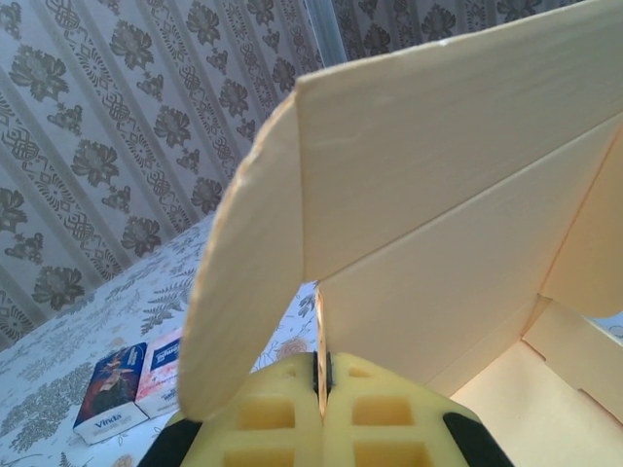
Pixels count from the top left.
**Does the camera see the surface at <87, 206> from a shorter distance than the surface at <377, 24>? (yes/no)**
Yes.

**what is distance of the surface at <18, 55> to the camera**
The depth of the surface at <18, 55> is 19.7 inches.

**How far does the surface at <391, 161> sit from the surface at <87, 206>?**
As the crow flies, the surface at <87, 206> to the surface at <391, 161> is 24.6 inches.

**Depth of the surface at <187, 233> from the viewer?**
Along the camera's viewing axis, the surface at <187, 233> is 25.3 inches out.

**I want the one farther from the camera, the surface at <487, 250> or the surface at <331, 233>.**
Seen from the camera, of the surface at <487, 250> and the surface at <331, 233> the further one is the surface at <487, 250>.

**The surface at <391, 161> is how far from the camera?**
The surface at <391, 161> has a depth from the camera of 2.8 inches.

